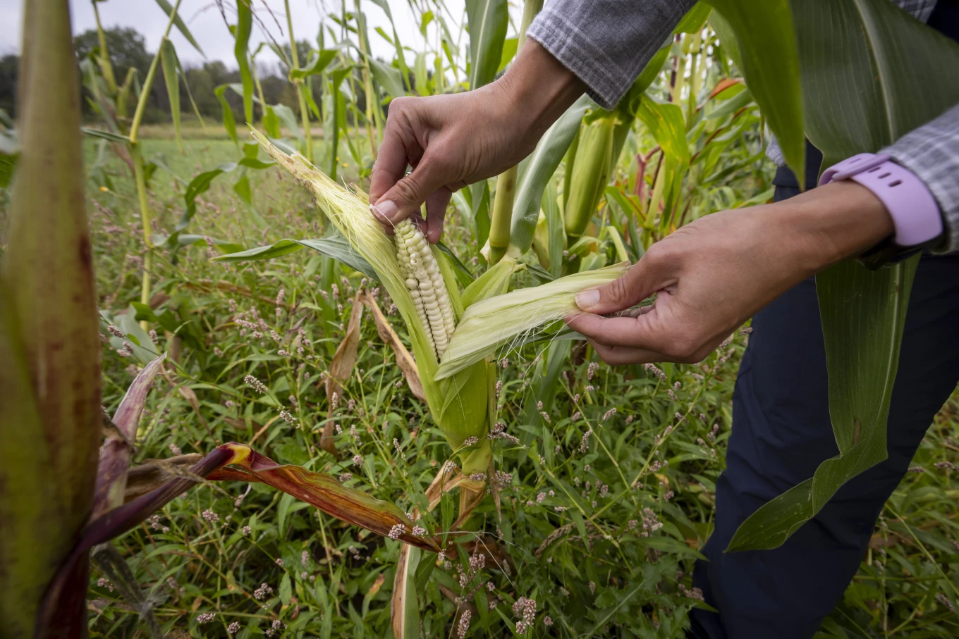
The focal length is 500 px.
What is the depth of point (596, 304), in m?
0.346
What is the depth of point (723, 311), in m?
0.277
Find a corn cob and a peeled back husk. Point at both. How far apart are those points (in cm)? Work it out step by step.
Corn cob: pixel (425, 284), depth ≈ 36.2 cm
Peeled back husk: pixel (381, 253), depth ≈ 36.2 cm
Difference in the image plane ≈ 3.9 cm
Depth difference = 36.2 - 36.2 = 0.0 cm
Total distance = √(difference in the image plane² + depth difference²) = √(3.9² + 0.0²) = 3.9 cm
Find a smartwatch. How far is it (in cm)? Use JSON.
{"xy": [895, 201], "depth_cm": 26.0}
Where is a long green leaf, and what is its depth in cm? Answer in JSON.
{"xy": [850, 391], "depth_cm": 28.8}
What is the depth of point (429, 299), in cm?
36.9
